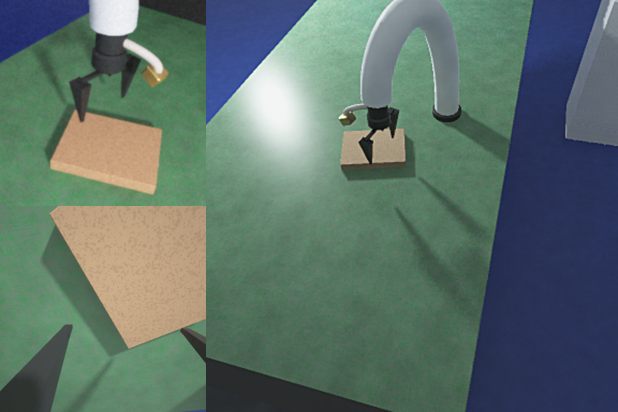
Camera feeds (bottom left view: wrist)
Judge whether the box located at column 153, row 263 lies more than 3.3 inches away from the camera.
yes
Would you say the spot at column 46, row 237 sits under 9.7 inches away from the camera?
yes
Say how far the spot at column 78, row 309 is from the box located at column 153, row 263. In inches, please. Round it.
4
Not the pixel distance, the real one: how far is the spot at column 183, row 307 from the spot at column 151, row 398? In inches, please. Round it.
10
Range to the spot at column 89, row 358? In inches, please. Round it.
8
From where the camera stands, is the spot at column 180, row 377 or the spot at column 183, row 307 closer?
spot at column 183, row 307
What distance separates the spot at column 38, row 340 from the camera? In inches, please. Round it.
7
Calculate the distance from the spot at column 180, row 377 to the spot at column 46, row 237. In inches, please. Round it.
13
